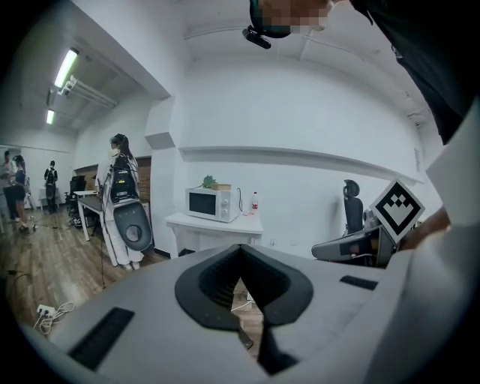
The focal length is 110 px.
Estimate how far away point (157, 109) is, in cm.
108.5
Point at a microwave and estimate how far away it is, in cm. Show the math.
Location: (220, 205)
Edge pixels: (212, 189), (212, 219)
Size in pixels = 219 − 189 = 30 px
Actual size ≈ 23.6 cm
Depth = focal length × actual size ÷ size in pixels = 110 × 23.6 ÷ 30 = 86.5 cm
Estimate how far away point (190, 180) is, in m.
1.419
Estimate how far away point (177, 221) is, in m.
0.829
